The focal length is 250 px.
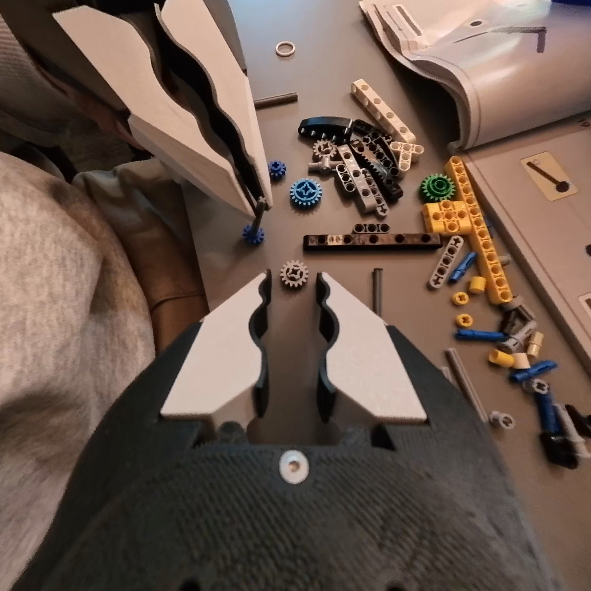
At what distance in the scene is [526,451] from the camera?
128 mm

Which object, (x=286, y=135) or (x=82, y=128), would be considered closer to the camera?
(x=286, y=135)

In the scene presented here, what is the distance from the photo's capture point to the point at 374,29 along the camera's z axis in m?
0.211

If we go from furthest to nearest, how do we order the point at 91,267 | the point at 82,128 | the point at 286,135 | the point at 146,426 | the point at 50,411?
1. the point at 82,128
2. the point at 286,135
3. the point at 91,267
4. the point at 50,411
5. the point at 146,426

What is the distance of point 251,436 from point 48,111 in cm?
26.3

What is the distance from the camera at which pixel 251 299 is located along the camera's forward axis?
0.107 meters

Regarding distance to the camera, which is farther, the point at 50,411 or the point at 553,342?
the point at 553,342

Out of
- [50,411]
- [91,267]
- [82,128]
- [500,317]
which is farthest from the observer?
[82,128]

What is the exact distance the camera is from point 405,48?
7.82 inches

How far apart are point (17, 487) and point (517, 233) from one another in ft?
0.944

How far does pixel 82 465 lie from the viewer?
0.053m

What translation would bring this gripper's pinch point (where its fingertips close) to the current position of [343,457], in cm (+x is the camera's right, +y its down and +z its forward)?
(1.0, 4.8, -10.1)

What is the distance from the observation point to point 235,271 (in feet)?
0.526

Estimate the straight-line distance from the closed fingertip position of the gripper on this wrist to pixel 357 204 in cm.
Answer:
6.7

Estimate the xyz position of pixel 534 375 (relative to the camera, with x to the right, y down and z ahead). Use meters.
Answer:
(0.128, 0.043, 0.133)

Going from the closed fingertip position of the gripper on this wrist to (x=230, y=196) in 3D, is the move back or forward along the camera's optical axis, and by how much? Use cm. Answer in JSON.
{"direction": "back", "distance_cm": 3.0}

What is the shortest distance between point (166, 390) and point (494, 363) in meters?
0.165

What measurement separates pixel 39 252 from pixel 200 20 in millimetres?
128

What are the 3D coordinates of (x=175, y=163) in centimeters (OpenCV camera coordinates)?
(-5.5, -6.1, 11.5)

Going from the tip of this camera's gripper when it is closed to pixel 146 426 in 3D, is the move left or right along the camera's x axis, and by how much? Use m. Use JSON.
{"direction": "left", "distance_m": 0.036}

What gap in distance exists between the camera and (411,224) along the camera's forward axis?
0.166 meters

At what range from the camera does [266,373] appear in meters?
0.076

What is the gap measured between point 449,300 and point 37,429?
0.699 feet

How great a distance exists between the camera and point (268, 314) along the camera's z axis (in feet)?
0.499

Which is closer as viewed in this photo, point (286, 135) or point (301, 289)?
point (301, 289)

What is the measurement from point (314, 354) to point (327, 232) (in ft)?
0.263

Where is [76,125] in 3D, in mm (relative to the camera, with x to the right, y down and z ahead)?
(-874, -677, 989)
